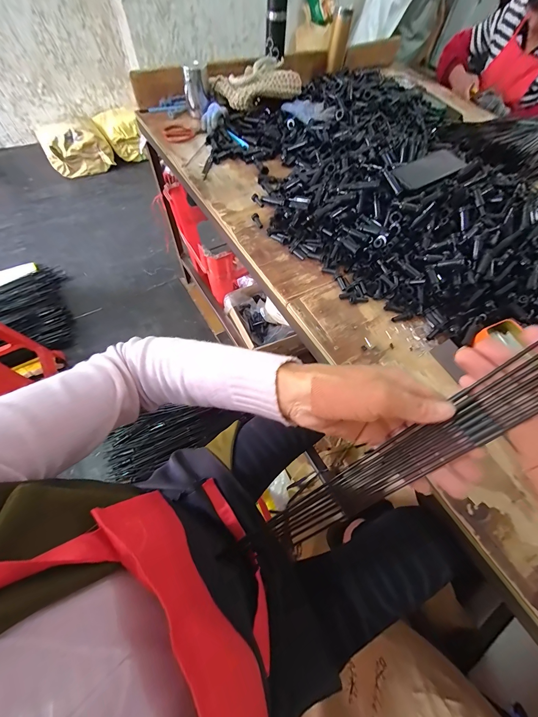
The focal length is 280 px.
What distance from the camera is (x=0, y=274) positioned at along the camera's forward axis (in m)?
1.37

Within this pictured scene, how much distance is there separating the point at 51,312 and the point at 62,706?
152.1 cm

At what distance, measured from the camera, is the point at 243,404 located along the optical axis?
263 millimetres

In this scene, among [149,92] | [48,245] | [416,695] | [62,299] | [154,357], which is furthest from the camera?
[48,245]

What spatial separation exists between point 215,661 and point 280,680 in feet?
0.89

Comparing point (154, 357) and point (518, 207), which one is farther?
point (518, 207)

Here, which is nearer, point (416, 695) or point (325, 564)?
point (325, 564)

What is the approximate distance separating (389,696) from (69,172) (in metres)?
2.72

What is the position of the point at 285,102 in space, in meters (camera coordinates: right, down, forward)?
(0.050, -0.777, 0.834)

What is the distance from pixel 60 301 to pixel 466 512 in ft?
5.51

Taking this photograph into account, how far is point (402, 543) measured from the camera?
0.41 m

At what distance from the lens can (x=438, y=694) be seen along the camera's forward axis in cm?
51.5

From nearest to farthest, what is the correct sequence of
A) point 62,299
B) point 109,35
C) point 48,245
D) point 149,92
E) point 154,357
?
point 154,357 < point 149,92 < point 62,299 < point 48,245 < point 109,35

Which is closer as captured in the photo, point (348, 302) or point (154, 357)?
point (154, 357)

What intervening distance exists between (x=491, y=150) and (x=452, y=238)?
1.278 ft

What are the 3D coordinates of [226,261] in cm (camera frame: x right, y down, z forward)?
(-14.9, -34.1, 96.7)

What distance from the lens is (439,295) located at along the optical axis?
0.53 metres

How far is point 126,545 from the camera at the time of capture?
7.72 inches

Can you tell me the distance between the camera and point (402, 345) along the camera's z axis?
1.701ft

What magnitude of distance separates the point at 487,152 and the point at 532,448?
88.3 centimetres

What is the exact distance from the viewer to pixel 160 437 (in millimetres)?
1042

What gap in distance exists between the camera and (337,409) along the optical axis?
0.21m

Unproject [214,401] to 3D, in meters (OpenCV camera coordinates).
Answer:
(-0.058, 0.046, 0.292)
